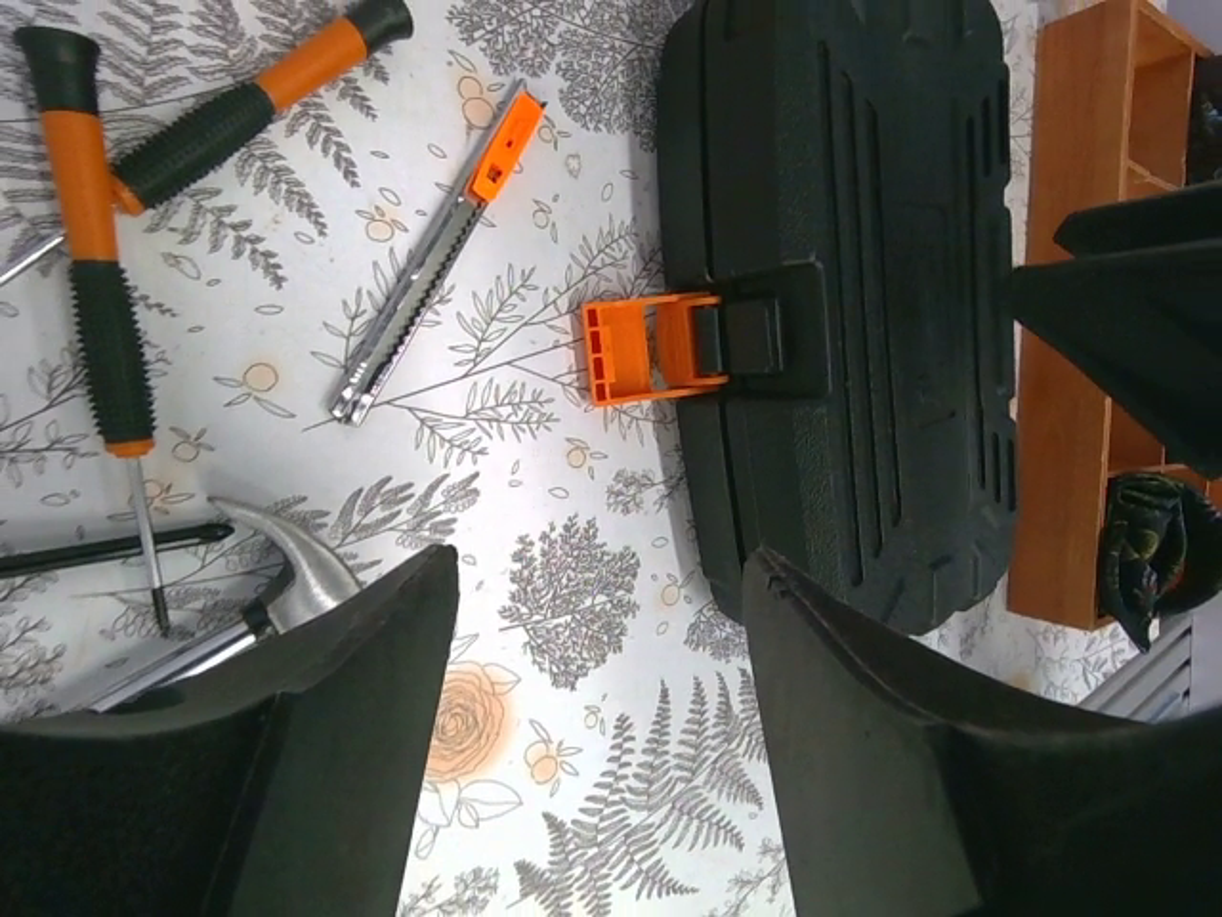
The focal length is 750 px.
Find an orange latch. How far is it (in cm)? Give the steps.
Pixel: (617, 333)
Opposite edges: (586, 355), (696, 344)
Apparent size = sqrt((696 - 586)^2 + (355 - 344)^2) = 111 px
True size: about 3.9 cm
Distance from the camera = focal length * true size / apparent size = 750 * 3.9 / 111 = 26.4 cm
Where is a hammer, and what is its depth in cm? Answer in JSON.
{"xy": [316, 581], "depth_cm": 20.1}
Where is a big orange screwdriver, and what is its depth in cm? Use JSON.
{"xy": [180, 153], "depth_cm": 18.0}
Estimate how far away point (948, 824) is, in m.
0.06
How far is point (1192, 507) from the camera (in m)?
0.42
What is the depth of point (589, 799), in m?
0.28
